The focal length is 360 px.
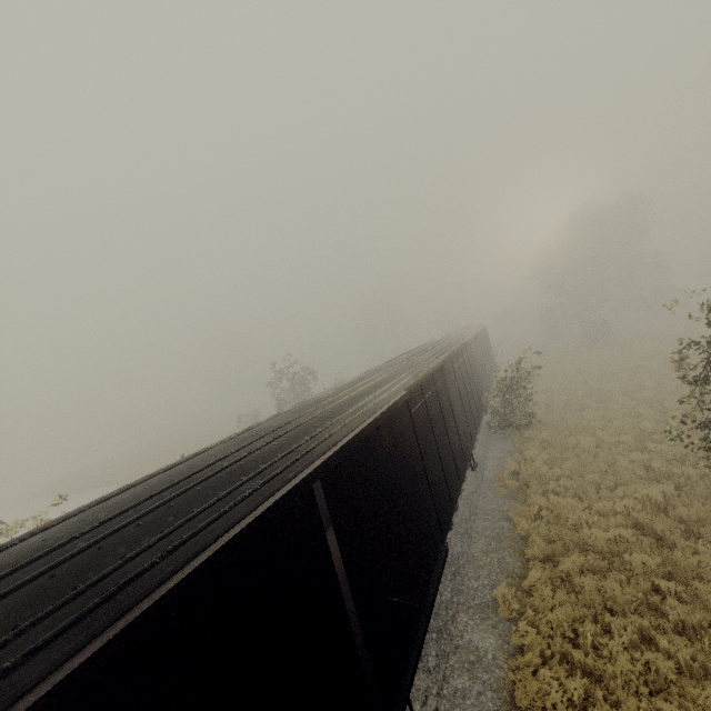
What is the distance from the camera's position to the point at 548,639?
705 centimetres

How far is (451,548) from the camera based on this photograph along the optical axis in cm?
965

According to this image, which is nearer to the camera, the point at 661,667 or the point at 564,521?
the point at 661,667

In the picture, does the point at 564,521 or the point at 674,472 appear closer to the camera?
the point at 564,521

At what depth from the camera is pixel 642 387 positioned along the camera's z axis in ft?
64.5

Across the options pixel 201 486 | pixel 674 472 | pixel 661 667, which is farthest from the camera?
pixel 674 472

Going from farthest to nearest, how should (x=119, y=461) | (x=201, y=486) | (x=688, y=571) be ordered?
(x=119, y=461) → (x=688, y=571) → (x=201, y=486)

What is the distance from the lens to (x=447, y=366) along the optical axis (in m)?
12.4

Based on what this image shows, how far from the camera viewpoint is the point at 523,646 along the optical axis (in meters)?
6.88

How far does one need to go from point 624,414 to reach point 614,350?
17756 mm

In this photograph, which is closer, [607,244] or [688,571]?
[688,571]

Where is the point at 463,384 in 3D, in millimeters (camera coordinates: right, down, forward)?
(4380, 1190, 14375)

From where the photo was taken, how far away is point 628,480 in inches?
442

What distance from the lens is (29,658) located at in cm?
198

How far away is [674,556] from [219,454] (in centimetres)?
948
